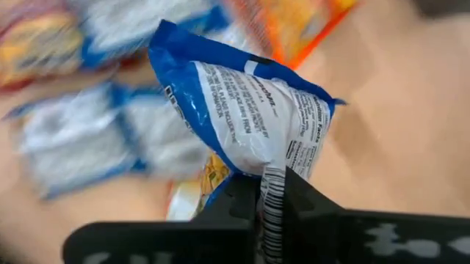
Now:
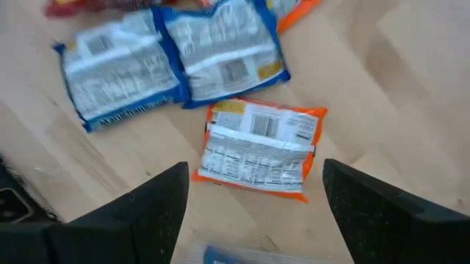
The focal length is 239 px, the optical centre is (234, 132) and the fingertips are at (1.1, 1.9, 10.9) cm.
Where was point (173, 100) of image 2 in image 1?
[128, 172]
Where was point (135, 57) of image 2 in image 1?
[91, 138]
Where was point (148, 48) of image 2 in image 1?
[103, 131]
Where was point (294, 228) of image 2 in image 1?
out of view
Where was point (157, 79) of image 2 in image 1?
[112, 156]
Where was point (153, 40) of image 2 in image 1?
[108, 123]
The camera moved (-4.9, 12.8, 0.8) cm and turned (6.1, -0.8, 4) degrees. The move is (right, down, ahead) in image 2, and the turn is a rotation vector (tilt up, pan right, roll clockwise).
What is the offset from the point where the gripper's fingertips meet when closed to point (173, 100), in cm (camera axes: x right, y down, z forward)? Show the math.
Match in image 1: (128, 172)
Lens distortion: small
Corrected for the turn = (128, 172) rotated by (-6.1, 0.8, -4) degrees = (133, 206)
Parallax in y = 206 - 100 = 106 px
Pixels from centre = 206 - 132 = 74 px
Depth = (focal length * move down - pixels from centre * move ahead) / parallax = (239 * 12.8 - 74 * 0.8) / 106 = (3059.2 - 59.2) / 106 = 3000 / 106 = 28.3 cm
Right of the camera = (x - centre x) * depth / focal length = (173 - 234) * 28.3 / 239 = -7.2 cm
Down from the camera = (y - centre y) * depth / focal length = (100 - 132) * 28.3 / 239 = -3.8 cm
From the fingertips = (right, down, depth) - fingertips = (-7.2, -3.8, 28.3) - (1.1, 1.9, 10.9) = (-8.3, -5.7, 17.4) cm
Between the fingers? no
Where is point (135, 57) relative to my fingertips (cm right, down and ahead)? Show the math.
Match in image 1: (91, 138)
Lens distortion: small
Corrected for the turn = (91, 138) rotated by (-6.1, 0.8, -4) degrees = (96, 173)
Parallax in y = 173 - 57 = 116 px
Pixels from centre = 173 - 132 = 41 px
Depth = (focal length * move down - pixels from centre * move ahead) / parallax = (239 * 12.8 - 41 * 0.8) / 116 = (3059.2 - 32.8) / 116 = 3026.4 / 116 = 26.1 cm
Right of the camera = (x - centre x) * depth / focal length = (135 - 234) * 26.1 / 239 = -10.8 cm
Down from the camera = (y - centre y) * depth / focal length = (57 - 132) * 26.1 / 239 = -8.2 cm
From the fingertips = (right, down, depth) - fingertips = (-10.8, -8.2, 26.1) - (1.1, 1.9, 10.9) = (-11.9, -10.1, 15.2) cm
Between the fingers? no
